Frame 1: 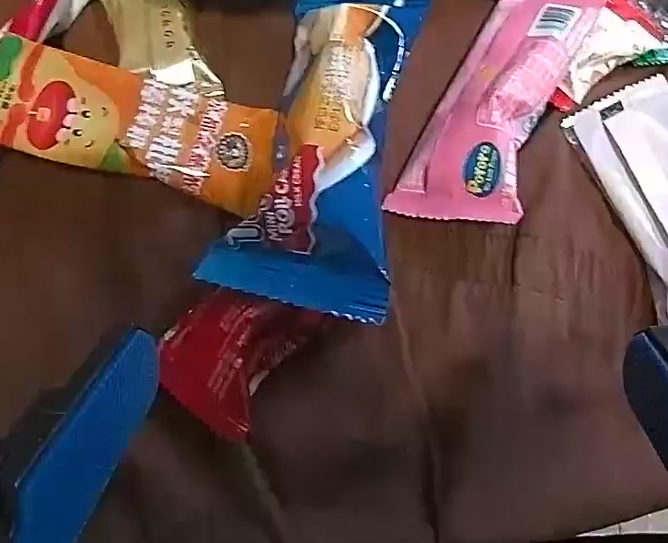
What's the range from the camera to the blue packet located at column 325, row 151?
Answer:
Approx. 16.8 cm.
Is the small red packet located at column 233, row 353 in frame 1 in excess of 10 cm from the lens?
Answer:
Yep.
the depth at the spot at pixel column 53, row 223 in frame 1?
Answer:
Approx. 20.3 cm.
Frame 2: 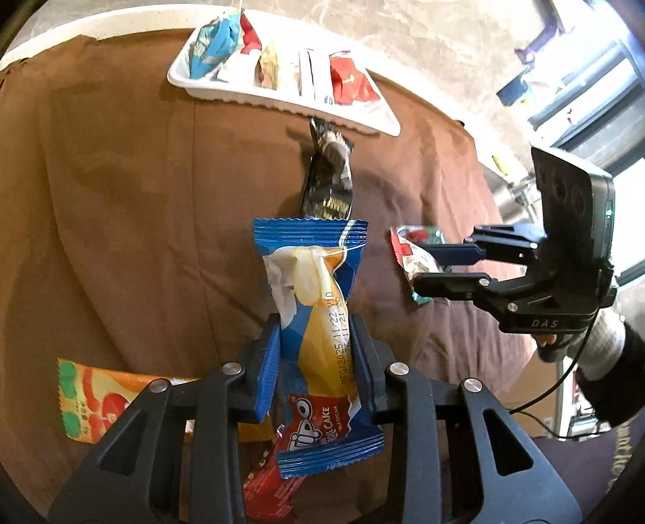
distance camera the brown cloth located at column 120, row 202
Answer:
Approx. 13.3 cm.
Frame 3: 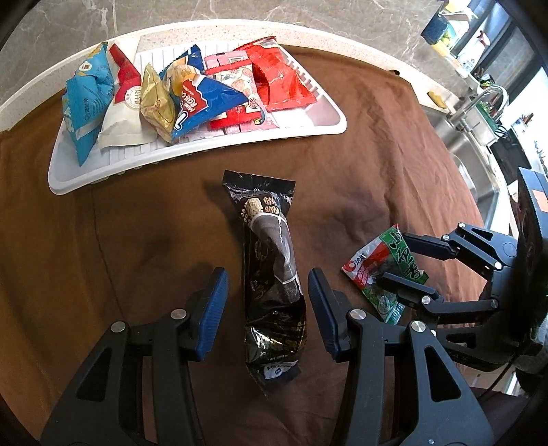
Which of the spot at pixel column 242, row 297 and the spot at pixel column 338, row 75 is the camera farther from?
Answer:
The spot at pixel column 338, row 75.
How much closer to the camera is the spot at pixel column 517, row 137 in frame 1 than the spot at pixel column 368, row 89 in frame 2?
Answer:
9.6 cm.
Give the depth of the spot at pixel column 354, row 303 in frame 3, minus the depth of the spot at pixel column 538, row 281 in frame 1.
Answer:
-3.4 cm.
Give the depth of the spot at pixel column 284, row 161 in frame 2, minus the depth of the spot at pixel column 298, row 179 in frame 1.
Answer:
4.4 cm.
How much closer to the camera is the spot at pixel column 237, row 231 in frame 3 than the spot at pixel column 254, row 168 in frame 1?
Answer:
4.6 cm.
